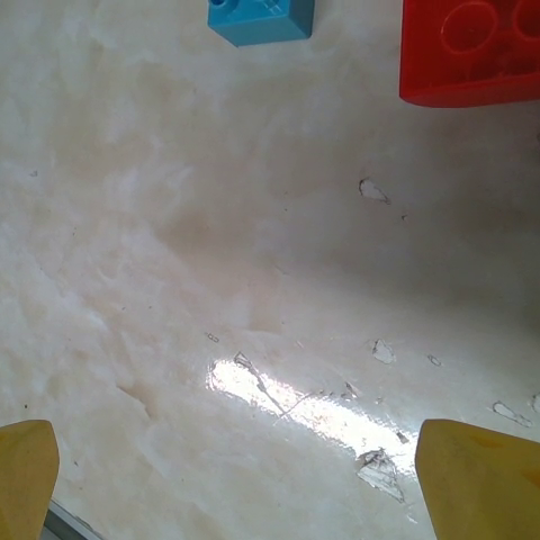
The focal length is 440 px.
Question: Looking at this frame, how far are the fingertips from the blue brick near (262, 17) in millimeters?
Answer: 129 mm

Question: Forward gap along the gripper's axis between gripper tips and the red brick near (498, 51) in millimeters?
Answer: 53 mm

Question: Give the two-axis move, ignoring depth, that centers the gripper on the red brick near (498, 51). Answer in millimeters.
Answer: 65 mm to the right; 75 mm up

